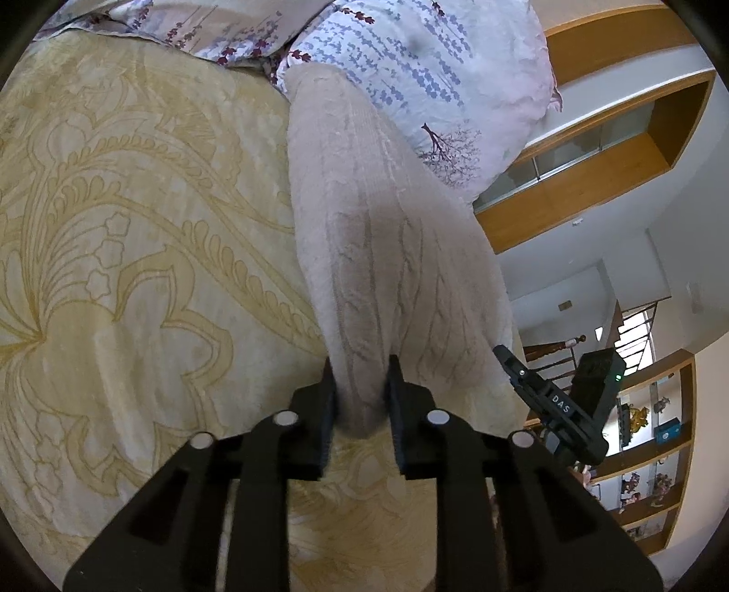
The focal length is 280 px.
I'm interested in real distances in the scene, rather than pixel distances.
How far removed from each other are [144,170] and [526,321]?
18.036 feet

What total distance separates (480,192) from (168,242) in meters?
0.436

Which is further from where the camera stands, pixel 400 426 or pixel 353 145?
pixel 353 145

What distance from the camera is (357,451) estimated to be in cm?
13.1

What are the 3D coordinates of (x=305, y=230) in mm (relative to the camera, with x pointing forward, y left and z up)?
(122, 26, 30)

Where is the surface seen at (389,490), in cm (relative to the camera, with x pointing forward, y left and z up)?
(13.3, -1.5, -11.0)

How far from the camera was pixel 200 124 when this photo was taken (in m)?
0.119

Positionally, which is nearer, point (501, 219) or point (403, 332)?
point (403, 332)

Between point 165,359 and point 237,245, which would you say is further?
point 237,245

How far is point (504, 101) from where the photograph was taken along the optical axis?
0.869 feet

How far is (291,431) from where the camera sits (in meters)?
0.071

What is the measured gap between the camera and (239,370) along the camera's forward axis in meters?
0.097

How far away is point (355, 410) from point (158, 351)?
75 mm

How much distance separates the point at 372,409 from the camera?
104 millimetres

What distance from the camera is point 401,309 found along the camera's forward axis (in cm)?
12.7

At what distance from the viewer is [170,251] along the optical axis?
0.298 ft

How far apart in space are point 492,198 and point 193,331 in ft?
6.254

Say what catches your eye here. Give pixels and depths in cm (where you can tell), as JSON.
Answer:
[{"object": "yellow patterned bedspread", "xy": [137, 228], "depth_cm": 8.1}, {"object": "cream cable-knit garment", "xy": [374, 237]}, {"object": "wooden headboard shelf", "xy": [592, 182]}]
